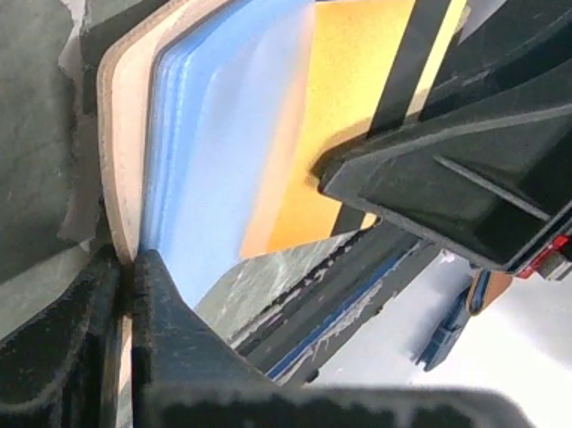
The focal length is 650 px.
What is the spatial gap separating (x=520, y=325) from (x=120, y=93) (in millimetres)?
1087

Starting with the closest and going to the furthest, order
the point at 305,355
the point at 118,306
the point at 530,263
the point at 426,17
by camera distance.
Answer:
the point at 118,306 < the point at 426,17 < the point at 530,263 < the point at 305,355

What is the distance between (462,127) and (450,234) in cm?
4.3

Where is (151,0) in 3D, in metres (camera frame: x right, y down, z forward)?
(-0.027, -0.043, 0.124)

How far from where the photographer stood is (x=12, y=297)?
140 millimetres

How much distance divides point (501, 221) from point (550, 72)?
2.03 inches

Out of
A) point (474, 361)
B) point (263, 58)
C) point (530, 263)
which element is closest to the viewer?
point (263, 58)

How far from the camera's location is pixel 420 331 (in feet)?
2.305

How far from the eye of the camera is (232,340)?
27.4 centimetres

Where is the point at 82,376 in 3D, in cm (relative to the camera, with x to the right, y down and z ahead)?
(-2.5, 2.0, 7.7)

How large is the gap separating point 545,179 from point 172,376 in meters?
0.175

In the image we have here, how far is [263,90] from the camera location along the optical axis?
0.510ft

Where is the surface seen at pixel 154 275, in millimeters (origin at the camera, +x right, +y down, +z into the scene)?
(-25, 12, 120)

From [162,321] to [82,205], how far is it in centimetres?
5.6

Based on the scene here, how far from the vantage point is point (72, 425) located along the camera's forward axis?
6.1 centimetres

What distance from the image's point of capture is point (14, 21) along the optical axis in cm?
10.0

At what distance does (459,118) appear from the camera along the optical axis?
0.645ft

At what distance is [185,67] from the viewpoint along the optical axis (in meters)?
0.123

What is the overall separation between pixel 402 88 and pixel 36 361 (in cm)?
14.1

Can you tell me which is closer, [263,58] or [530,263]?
[263,58]

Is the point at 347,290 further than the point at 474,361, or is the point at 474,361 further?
the point at 474,361

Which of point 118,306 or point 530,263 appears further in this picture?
point 530,263

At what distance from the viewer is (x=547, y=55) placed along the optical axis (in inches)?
8.45
